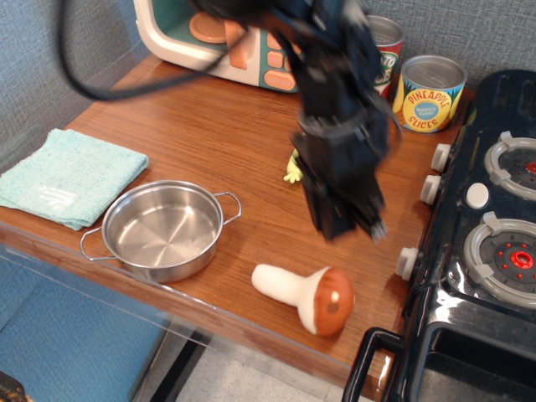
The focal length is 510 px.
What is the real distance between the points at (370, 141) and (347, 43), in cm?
8.0
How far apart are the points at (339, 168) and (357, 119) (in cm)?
3.6
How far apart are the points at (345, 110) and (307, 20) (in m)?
0.072
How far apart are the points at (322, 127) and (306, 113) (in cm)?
1.4
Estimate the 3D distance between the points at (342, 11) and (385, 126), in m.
0.096
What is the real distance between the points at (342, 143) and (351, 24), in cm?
8.0
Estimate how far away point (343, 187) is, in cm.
32.8
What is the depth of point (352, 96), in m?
0.297
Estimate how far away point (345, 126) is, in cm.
29.9
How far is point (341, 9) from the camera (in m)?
0.245
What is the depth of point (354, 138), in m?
0.315
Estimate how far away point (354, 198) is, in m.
0.319
